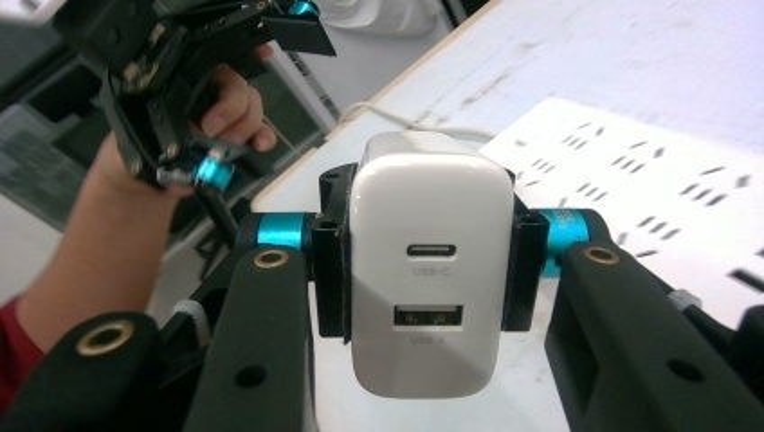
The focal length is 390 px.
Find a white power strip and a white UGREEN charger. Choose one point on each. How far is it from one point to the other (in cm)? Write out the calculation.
White power strip: at (673, 186), depth ≈ 19.1 cm
White UGREEN charger: at (431, 195), depth ≈ 8.1 cm
Gap across the image ≈ 13.4 cm
Depth gap = 19.1 − 8.1 = 11.0 cm
Straight-line distance = √(gap across the image² + depth gap²) = √(13.4² + 11.0²) = 17.3 cm
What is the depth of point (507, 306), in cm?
9.2
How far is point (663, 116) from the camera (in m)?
0.265
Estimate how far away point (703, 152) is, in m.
0.195
